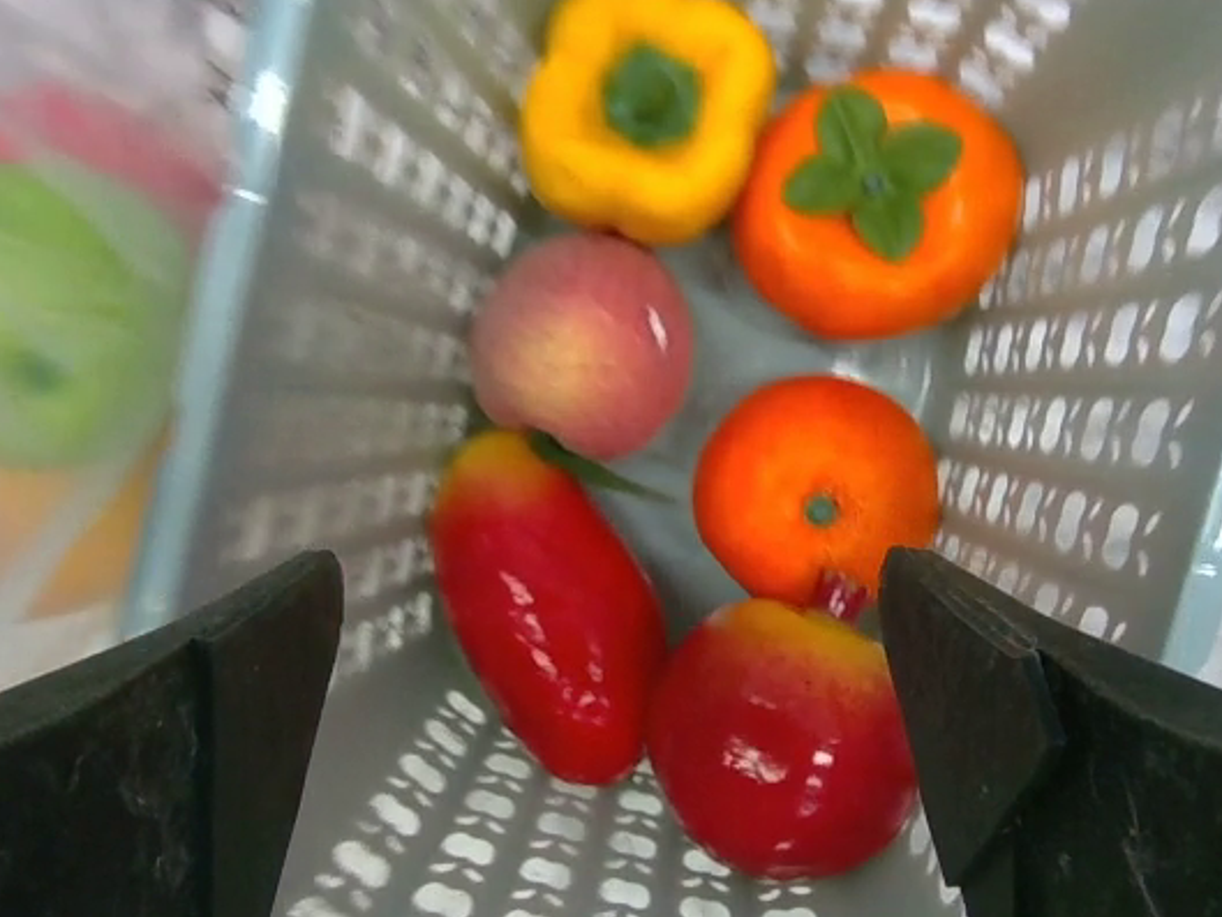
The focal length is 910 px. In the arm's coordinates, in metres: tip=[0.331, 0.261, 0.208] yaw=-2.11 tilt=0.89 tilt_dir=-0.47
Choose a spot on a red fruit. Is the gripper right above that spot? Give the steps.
Red fruit: pixel (550, 606)
Where the gripper would land: (662, 508)
Offset right in the picture ≈ -0.030 m
Offset up in the picture ≈ -0.026 m
Picture right, in the arm's axes = (cos(yaw), sin(yaw)) = (cos(-2.11), sin(-2.11)) = (-0.513, -0.858)
Picture up, in the arm's axes = (-sin(yaw), cos(yaw)) = (0.858, -0.513)
Move = offset right * picture right + offset up * picture up = -0.030 * (-0.513, -0.858) + (-0.026) * (0.858, -0.513) = (-0.007, 0.039) m
Target = tip + move = (0.331, 0.261) + (-0.007, 0.039) = (0.324, 0.300) m
Distance to move = sqrt((-0.007)^2 + 0.039^2) = 0.040 m
Lined up (within 0.02 m)? 0.040 >= 0.02, so no
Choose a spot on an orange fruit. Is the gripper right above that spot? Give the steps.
Orange fruit: pixel (818, 474)
Where the gripper would land: (662, 508)
Offset right in the picture ≈ 0.049 m
Offset up in the picture ≈ 0.013 m
Picture right, in the arm's axes = (cos(yaw), sin(yaw)) = (cos(-2.11), sin(-2.11)) = (-0.513, -0.858)
Picture up, in the arm's axes = (-sin(yaw), cos(yaw)) = (0.858, -0.513)
Move = offset right * picture right + offset up * picture up = 0.049 * (-0.513, -0.858) + 0.013 * (0.858, -0.513) = (-0.014, -0.049) m
Target = tip + move = (0.331, 0.261) + (-0.014, -0.049) = (0.317, 0.212) m
Distance to move = sqrt((-0.014)^2 + (-0.049)^2) = 0.051 m
Lined up (within 0.02 m)? 0.051 >= 0.02, so no
